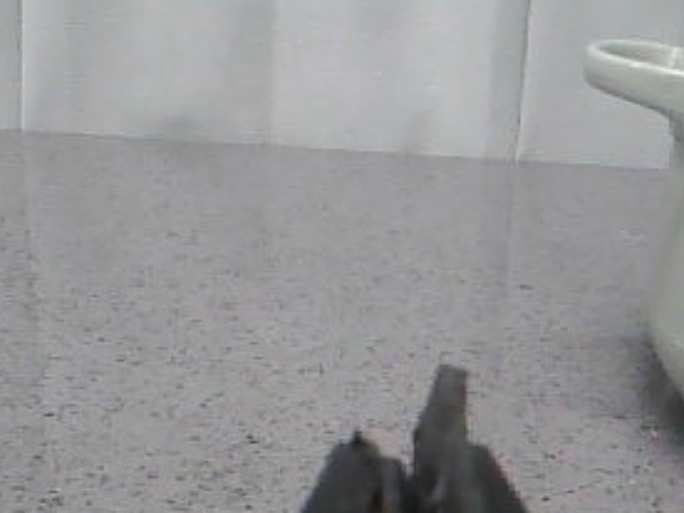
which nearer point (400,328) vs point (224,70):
point (400,328)
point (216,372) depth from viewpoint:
43.7 centimeters
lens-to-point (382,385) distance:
42.9 centimeters
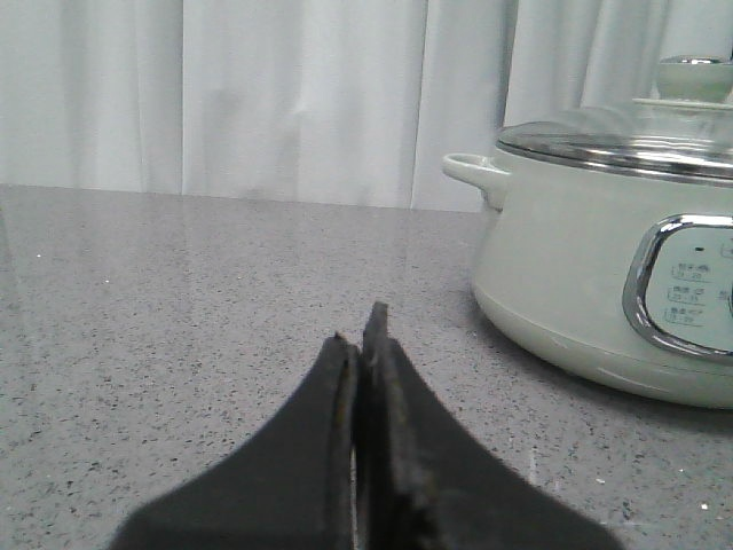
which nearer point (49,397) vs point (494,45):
point (49,397)
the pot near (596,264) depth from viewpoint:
30.4 centimeters
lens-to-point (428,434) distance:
8.0 centimeters
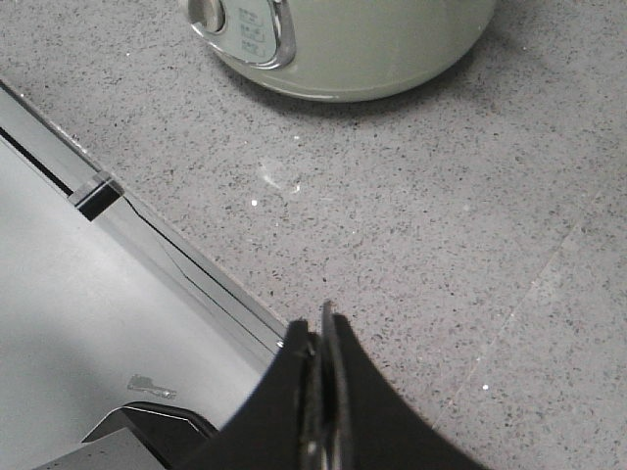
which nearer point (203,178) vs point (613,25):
point (203,178)
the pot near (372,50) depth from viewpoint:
31.0 centimeters
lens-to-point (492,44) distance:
40.0 centimeters
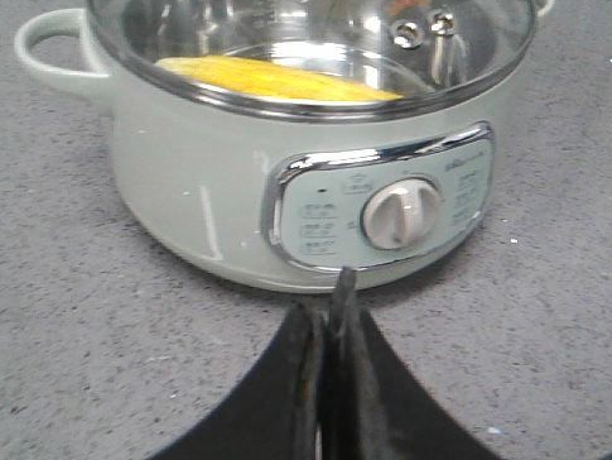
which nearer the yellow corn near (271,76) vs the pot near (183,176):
the pot
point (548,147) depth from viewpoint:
46.5 centimeters
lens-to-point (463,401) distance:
31.4 centimeters
